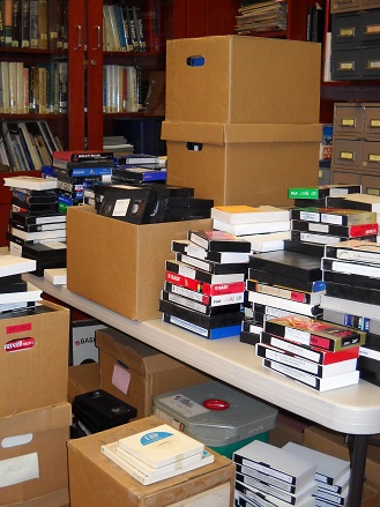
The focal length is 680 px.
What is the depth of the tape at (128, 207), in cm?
196.4
